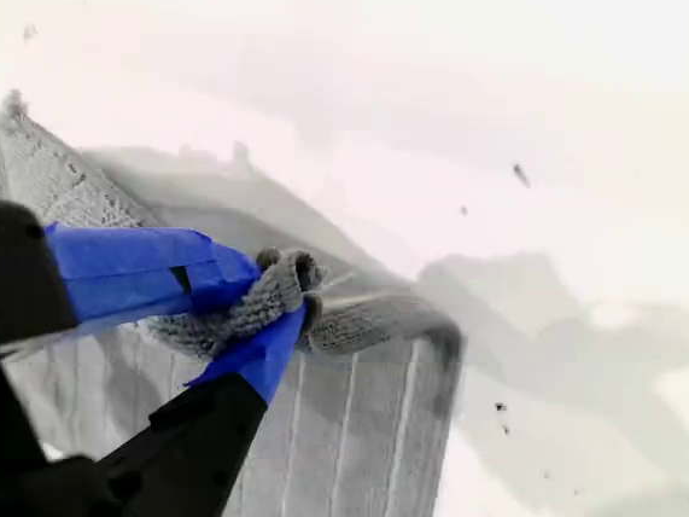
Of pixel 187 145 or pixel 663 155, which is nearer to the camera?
pixel 663 155

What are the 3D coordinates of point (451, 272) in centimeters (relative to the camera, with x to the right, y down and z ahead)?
(3.6, 0.5, 18.2)

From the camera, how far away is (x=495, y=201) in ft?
0.56

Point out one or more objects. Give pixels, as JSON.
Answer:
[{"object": "flat towel", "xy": [345, 440]}]

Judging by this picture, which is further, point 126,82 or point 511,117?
point 126,82

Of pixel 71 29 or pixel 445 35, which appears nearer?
pixel 445 35

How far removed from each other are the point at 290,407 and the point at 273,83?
12.6 cm

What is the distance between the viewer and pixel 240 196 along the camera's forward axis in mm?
211

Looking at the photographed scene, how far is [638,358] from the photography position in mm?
162

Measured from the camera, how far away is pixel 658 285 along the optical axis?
6.07 inches

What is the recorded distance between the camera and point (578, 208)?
16.0cm

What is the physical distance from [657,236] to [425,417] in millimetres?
96

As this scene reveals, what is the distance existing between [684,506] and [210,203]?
0.626 ft

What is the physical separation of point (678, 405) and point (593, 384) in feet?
0.07

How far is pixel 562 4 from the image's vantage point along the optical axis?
0.14 metres

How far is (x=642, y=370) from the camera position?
16.2cm

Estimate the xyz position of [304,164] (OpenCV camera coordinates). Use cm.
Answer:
(-1.4, -3.4, 19.5)

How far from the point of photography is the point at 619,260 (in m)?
0.16
